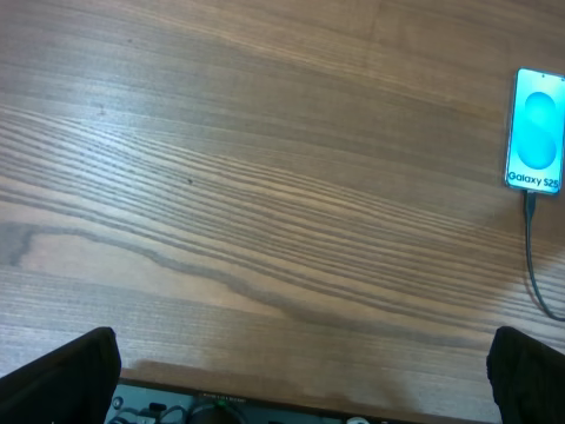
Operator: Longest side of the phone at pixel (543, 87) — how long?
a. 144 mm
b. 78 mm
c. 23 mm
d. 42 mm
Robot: a
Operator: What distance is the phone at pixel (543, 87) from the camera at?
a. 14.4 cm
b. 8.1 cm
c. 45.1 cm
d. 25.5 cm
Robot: c
